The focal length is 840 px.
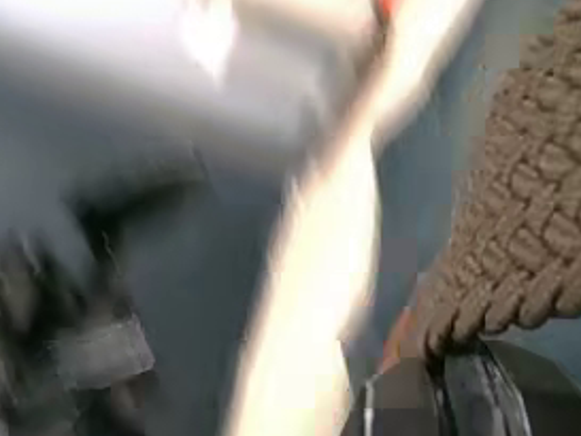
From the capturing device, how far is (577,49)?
81 mm

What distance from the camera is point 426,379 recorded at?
0.245ft

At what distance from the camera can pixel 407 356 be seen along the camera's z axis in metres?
0.084

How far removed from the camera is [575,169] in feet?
0.244

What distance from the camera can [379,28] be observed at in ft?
2.310

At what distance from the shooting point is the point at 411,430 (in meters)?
0.067

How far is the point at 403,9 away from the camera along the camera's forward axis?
64.0cm

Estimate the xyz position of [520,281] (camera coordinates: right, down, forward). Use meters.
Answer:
(0.021, 0.006, 0.073)

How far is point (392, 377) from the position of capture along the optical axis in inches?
2.94

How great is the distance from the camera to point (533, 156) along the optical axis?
8.2cm
